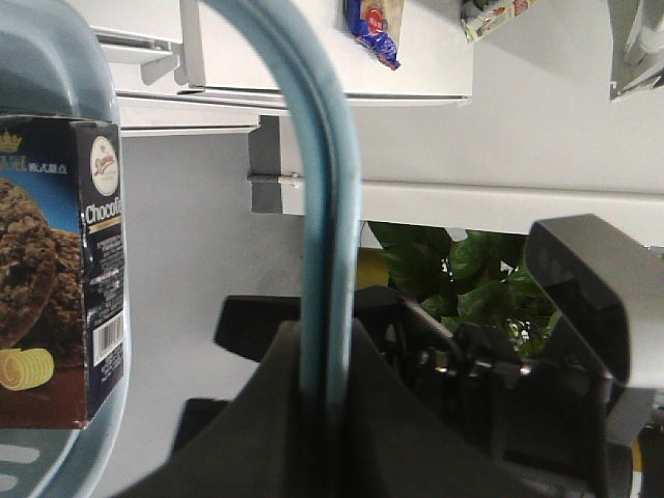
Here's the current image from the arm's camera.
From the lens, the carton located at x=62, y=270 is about 0.189 metres away.
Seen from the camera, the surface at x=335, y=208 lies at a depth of 0.088 metres.
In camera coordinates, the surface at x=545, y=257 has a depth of 0.175 metres.
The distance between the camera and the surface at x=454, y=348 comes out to 0.190 metres.
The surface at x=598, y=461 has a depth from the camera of 0.172 metres.
